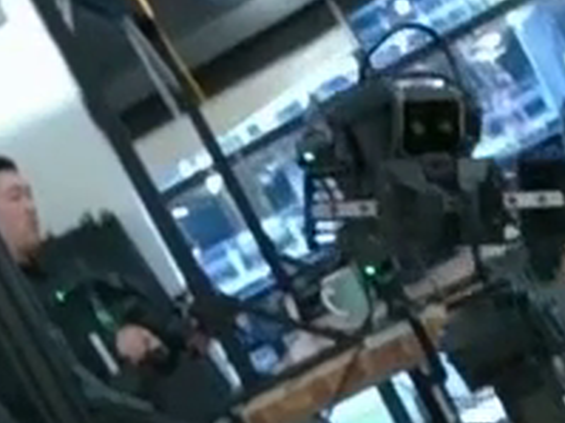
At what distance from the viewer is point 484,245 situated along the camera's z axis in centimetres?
60.0

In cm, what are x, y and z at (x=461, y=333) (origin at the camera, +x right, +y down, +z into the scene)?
(14.6, 10.0, 74.0)

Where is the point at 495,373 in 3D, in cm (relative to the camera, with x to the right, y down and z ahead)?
(17.7, 13.4, 74.8)

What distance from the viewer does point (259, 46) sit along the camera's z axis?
4.391 m

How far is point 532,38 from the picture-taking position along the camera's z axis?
164.56 inches

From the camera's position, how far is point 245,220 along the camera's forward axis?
425.3 centimetres

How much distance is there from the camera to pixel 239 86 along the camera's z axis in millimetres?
4401

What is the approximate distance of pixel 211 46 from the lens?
4434 millimetres

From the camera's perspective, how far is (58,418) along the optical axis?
0.800m

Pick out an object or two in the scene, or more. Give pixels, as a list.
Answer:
- person [32,262]

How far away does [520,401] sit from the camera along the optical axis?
2.439 feet
